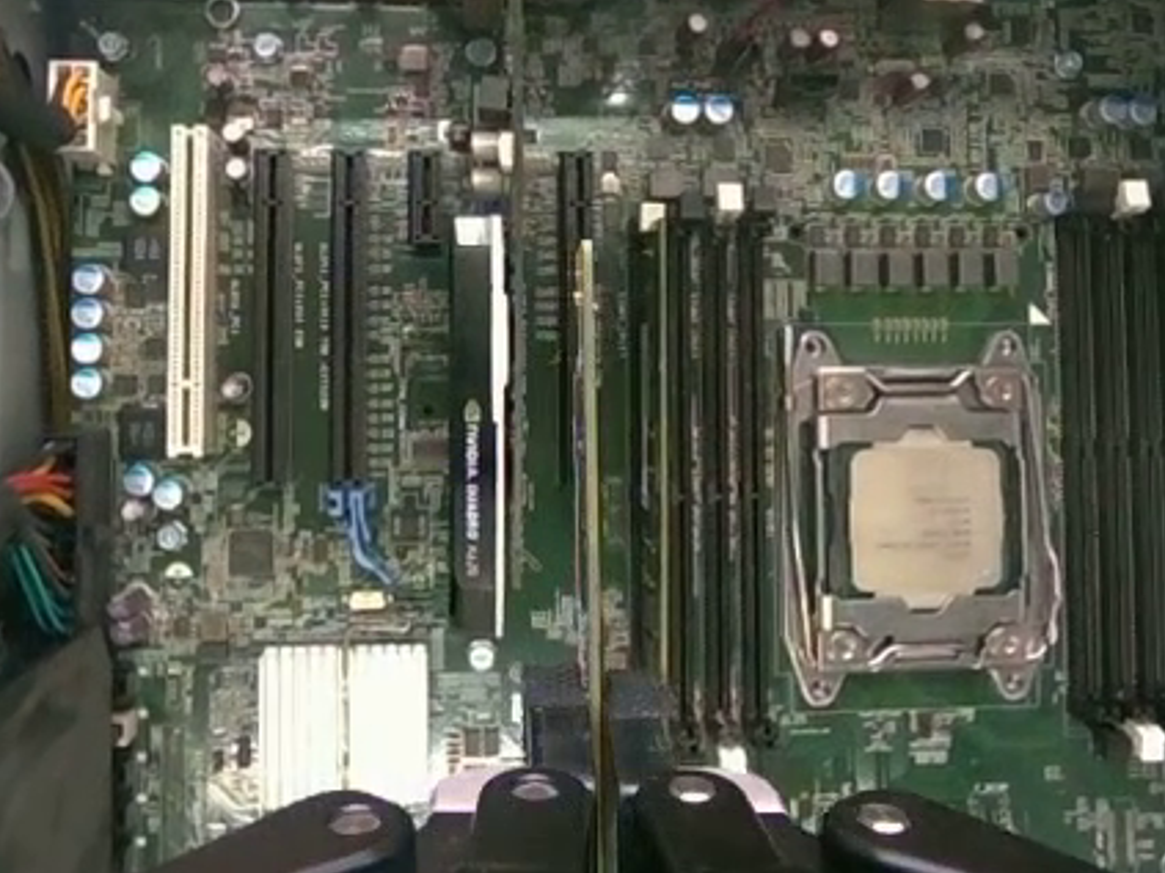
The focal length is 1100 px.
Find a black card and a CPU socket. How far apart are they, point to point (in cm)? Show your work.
Black card: pixel (475, 422), depth ≈ 22.8 cm
CPU socket: pixel (924, 519), depth ≈ 29.7 cm
Difference across the image ≈ 12.4 cm
Depth difference = 29.7 - 22.8 = 6.9 cm
Straight-line distance = sqrt(difference across the image^2 + depth difference^2) = sqrt(12.4^2 + 6.9^2) = 14.2 cm
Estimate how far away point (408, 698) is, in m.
0.283
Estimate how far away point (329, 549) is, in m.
0.291
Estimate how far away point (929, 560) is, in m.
0.297
